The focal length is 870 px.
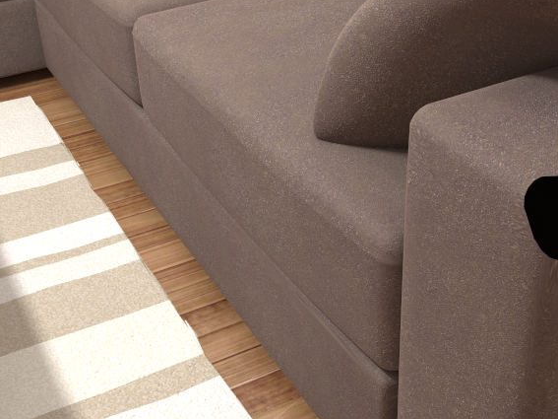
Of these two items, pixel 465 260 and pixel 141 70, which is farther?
pixel 141 70

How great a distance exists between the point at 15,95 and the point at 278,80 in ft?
5.23

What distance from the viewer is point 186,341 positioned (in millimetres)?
1814

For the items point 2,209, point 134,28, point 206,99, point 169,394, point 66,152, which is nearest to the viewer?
point 206,99

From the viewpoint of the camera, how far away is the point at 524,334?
927mm

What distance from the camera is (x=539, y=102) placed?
1.00 m

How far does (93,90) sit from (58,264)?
0.56 meters

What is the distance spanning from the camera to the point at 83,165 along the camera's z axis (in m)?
2.46

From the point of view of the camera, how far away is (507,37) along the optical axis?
1.04m

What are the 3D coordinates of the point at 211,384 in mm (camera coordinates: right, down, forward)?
(-131, 337, 1712)

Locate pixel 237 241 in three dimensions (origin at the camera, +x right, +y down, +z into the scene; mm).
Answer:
(-78, 59, 1660)

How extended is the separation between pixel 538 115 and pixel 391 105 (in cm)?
31

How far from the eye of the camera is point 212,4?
6.28 feet

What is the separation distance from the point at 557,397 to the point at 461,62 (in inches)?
16.9

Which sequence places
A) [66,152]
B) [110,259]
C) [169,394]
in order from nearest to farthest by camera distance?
[169,394] < [110,259] < [66,152]

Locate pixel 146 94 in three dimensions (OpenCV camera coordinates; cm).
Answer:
(-29, -25, 192)

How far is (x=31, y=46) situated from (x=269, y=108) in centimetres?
165

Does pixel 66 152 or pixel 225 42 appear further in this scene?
pixel 66 152

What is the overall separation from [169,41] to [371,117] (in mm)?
633

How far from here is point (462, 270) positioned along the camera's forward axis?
992 mm

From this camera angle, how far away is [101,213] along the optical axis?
224 cm

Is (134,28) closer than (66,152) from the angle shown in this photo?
Yes

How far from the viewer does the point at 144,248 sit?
2106mm
